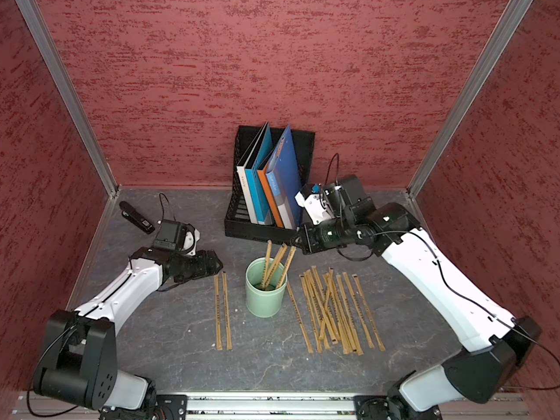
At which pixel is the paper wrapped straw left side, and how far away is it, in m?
(229, 347), 0.855 m
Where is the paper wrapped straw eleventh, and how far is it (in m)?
(334, 339), 0.850 m
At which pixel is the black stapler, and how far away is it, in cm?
(128, 211), 111.0 cm
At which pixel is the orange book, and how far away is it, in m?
(262, 173), 0.867 m
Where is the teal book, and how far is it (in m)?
(258, 184), 0.896 m
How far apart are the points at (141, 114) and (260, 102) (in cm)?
38.3
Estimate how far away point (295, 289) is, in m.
0.964
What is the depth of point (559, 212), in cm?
68.6
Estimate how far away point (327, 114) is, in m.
1.004
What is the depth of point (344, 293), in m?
0.951
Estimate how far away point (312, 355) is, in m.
0.845
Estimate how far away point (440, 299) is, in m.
0.463
